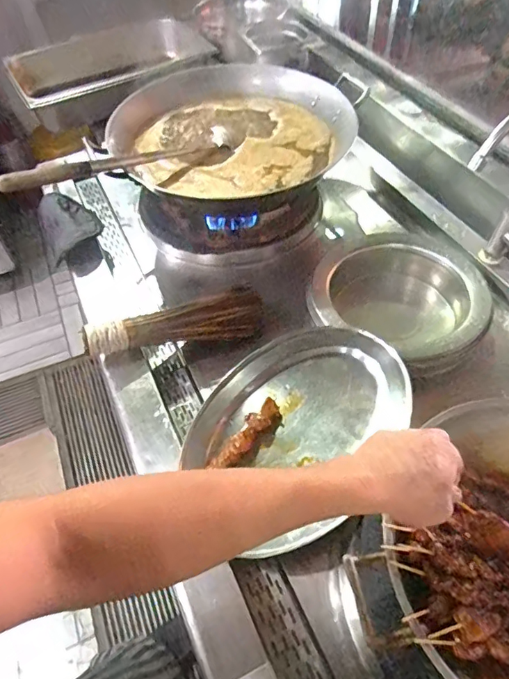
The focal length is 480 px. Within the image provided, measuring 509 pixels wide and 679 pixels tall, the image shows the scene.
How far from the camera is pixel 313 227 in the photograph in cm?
98.3

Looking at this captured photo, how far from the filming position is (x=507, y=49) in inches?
87.85

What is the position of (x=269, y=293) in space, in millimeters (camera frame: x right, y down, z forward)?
(27, -83, 878)

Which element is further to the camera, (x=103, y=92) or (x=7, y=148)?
(x=7, y=148)

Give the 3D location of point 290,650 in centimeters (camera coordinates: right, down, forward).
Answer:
(4.1, 35.6, 55.2)

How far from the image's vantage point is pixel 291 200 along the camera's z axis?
3.108ft

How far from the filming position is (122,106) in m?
0.977

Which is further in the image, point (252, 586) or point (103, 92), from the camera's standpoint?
point (103, 92)

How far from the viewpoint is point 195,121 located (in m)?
1.014

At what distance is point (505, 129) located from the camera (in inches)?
24.81

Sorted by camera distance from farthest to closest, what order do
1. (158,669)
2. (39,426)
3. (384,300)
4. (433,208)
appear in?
(39,426), (433,208), (384,300), (158,669)

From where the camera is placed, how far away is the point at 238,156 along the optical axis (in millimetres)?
929

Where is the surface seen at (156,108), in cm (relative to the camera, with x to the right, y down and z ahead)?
(-21.9, -51.5, 107.2)

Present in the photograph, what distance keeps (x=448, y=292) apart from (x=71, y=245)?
0.692 m

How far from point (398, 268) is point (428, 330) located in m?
0.124

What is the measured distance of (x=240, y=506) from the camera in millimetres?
370

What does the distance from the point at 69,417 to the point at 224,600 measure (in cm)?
104.2

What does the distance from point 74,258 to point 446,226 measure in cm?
70.7

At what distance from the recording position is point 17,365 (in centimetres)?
170.0

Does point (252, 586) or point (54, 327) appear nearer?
point (252, 586)

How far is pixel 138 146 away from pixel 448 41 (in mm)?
2077

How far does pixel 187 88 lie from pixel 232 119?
0.515 feet

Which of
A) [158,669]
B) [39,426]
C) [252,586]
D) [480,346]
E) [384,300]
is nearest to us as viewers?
[252,586]
